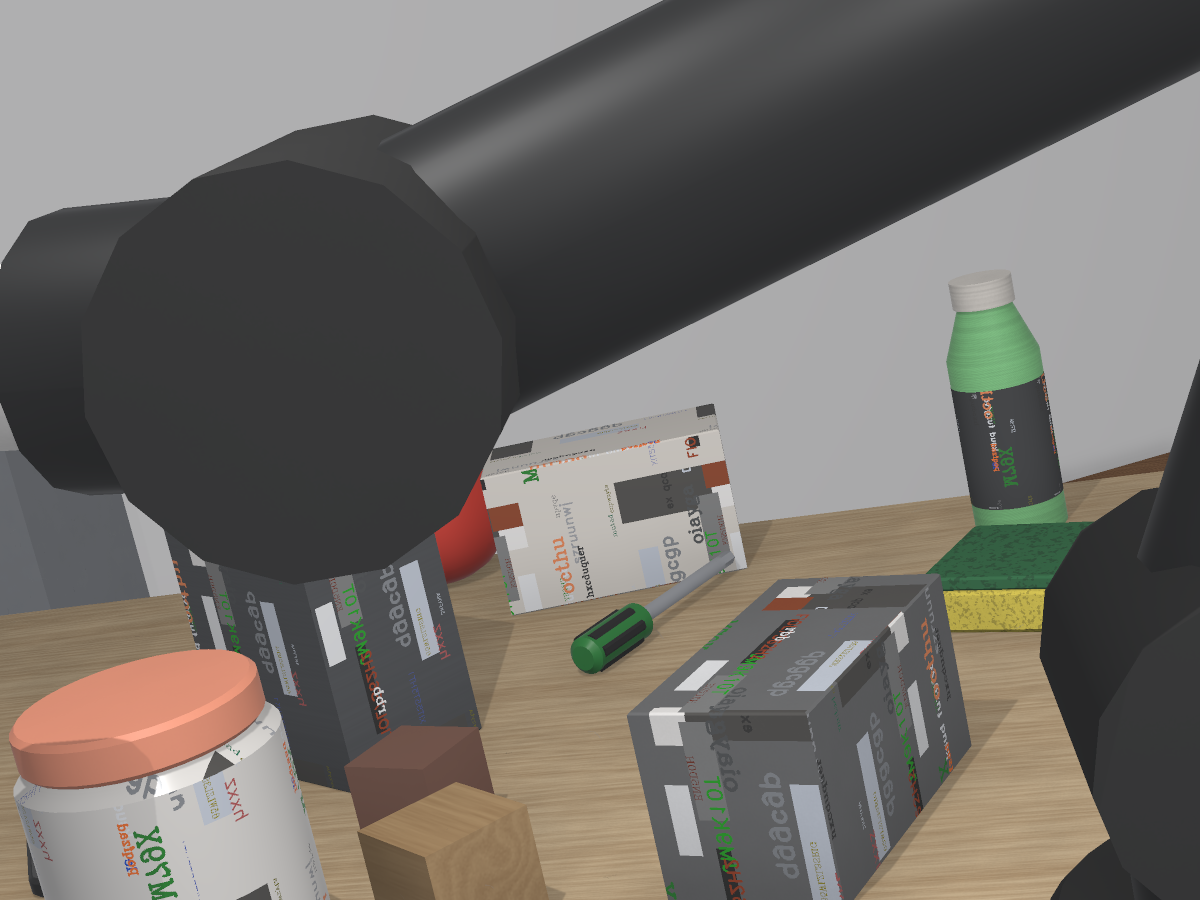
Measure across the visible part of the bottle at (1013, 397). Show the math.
Physical size ≈ 4.4 cm
Endpoints: (954, 408), (1046, 392)
Size in pixels = √((1046 - 954)² + (408 - 392)²) = 93 px
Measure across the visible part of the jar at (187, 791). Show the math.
Physical size ≈ 8.6 cm
Endpoints: (25, 835), (293, 763)
Size in pixels = √((293 - 25)² + (835 - 763)²) = 278 px
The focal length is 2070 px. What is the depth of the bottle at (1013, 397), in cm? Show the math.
Distance = focal length · physical size / size in pixels = 2070 · 4.4 / 93 = 97.9 cm
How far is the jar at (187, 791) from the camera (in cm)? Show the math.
Distance = focal length · physical size / size in pixels = 2070 · 8.6 / 278 = 64.0 cm
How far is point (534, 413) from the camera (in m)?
3.677
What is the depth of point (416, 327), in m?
0.428
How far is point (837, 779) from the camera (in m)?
0.670
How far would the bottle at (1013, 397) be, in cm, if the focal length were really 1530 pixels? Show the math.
Distance = focal length · physical size / size in pixels = 1530 · 4.4 / 93 = 72.4 cm
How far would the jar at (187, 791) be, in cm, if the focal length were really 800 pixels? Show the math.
Distance = focal length · physical size / size in pixels = 800 · 8.6 / 278 = 24.7 cm
